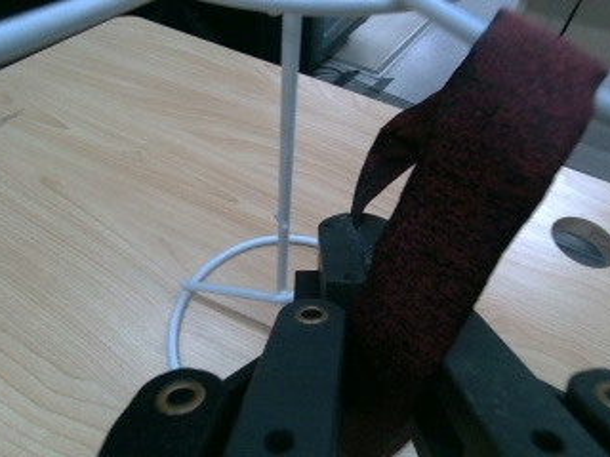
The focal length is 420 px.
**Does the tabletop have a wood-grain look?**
Yes, it does.

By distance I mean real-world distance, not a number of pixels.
**Checking: how far is pixel column 325, row 61 from pixel column 269, row 299? Roughly is fine.**
169 centimeters.

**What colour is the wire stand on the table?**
The wire stand is white.

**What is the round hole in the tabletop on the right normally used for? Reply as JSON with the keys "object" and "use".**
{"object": "round hole in the tabletop", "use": "passing cables through the desk"}

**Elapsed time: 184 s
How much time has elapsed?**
The elapsed time is 184 s.

